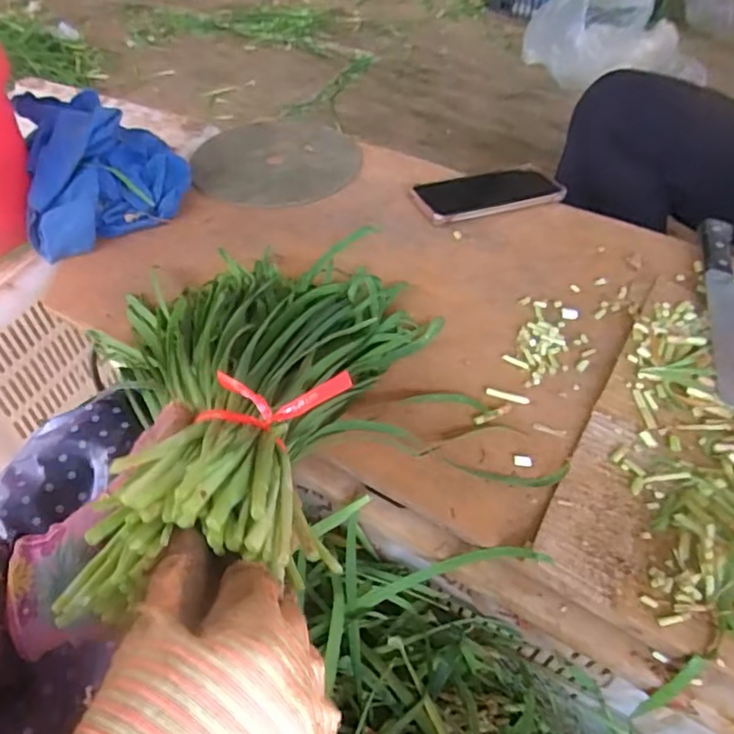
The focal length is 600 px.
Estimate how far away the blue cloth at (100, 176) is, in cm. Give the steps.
Edge pixels: (28, 176), (191, 176)
True span ≈ 18.3 cm
Apparent span = 191 - 28 = 163 px
Distance from the camera = focal length · true span / apparent span = 600 · 18.3 / 163 = 67.4 cm
